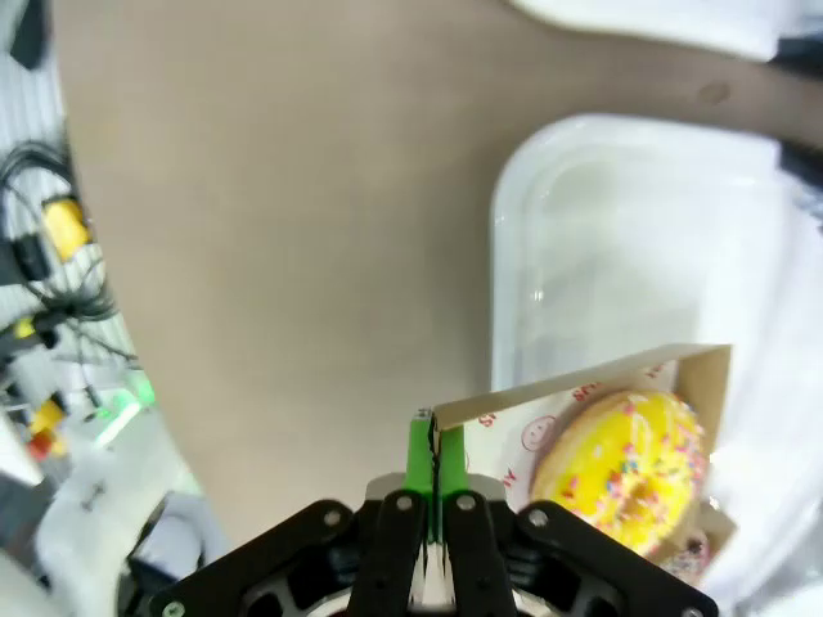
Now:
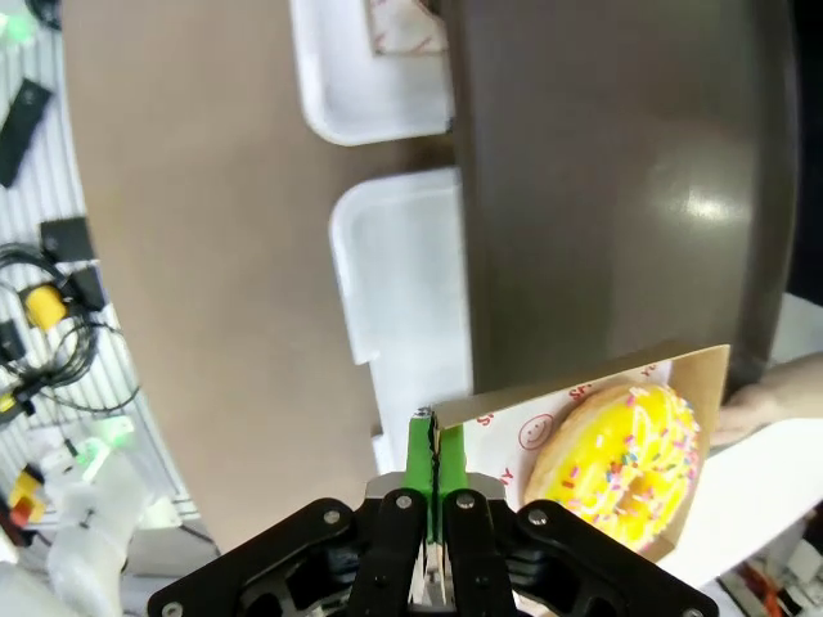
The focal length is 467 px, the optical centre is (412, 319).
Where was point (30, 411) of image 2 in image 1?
[50, 344]
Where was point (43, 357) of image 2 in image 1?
[71, 283]
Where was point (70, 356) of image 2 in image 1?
[100, 287]
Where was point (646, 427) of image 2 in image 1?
moved
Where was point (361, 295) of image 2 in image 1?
[530, 335]
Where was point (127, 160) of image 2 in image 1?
[127, 24]
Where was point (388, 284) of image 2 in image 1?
[584, 325]
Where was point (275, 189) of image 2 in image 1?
[392, 94]
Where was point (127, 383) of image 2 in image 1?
hidden
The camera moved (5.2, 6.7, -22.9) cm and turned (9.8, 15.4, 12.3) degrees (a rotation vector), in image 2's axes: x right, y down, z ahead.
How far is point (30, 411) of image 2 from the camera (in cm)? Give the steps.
Match in image 1: (50, 344)
Lens distortion: too large to triangulate
Estimated depth ≈ 54.2 cm
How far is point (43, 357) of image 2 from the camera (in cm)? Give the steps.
Match in image 1: (71, 283)
Lens distortion: too large to triangulate
Estimated depth ≈ 55.4 cm
